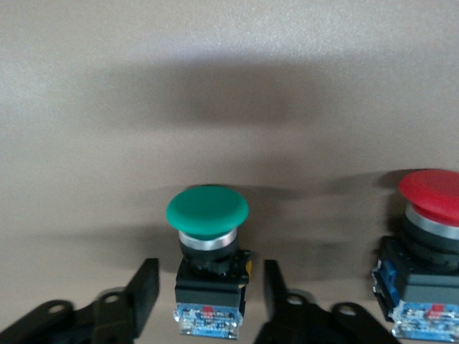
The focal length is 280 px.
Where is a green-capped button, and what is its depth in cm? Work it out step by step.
Location: (208, 211)
Edge pixels: (166, 211), (248, 211)
Size in pixels = 248 - 166 = 82 px
Physical size ≈ 3.9 cm
Depth = focal length · physical size / size in pixels = 280 · 3.9 / 82 = 13.3 cm
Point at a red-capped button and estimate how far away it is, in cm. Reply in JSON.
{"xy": [431, 190], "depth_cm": 11.7}
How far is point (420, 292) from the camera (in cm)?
12.4
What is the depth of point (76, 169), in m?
0.157
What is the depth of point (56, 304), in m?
0.107
